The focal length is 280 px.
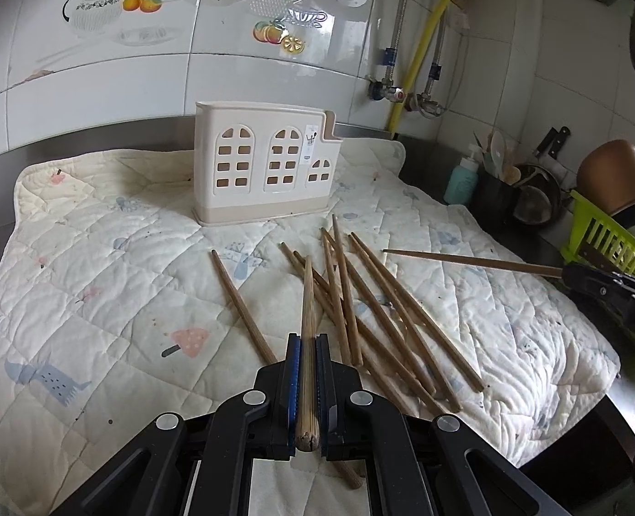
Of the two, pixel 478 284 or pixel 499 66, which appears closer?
pixel 478 284

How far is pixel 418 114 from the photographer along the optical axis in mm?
625

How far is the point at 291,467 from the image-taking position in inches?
4.88

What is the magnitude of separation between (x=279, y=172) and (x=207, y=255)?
0.14 metres

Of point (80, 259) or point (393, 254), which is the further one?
point (393, 254)

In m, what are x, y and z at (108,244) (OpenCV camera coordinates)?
(-0.229, -0.017, 0.248)

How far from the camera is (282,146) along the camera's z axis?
0.31 m

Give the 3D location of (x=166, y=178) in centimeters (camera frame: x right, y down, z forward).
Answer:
(-23.6, -12.8, 38.7)

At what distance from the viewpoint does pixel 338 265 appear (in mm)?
296

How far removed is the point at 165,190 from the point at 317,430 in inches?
16.38

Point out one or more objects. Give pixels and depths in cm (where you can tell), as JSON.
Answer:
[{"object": "cream utensil holder", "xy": [265, 170], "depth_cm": 31.8}, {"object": "dark utensil pot", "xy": [496, 194], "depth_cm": 52.7}, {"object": "quilted mat", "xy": [92, 268], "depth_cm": 21.4}, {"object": "green dish rack", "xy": [609, 245]}]

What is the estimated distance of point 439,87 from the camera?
0.60 m

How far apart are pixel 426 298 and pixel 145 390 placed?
263mm

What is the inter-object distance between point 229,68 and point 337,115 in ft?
0.80

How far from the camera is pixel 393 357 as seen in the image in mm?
200

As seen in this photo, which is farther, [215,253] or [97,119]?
[97,119]

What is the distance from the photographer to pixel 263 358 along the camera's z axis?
0.602ft

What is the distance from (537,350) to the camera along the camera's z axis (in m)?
0.23
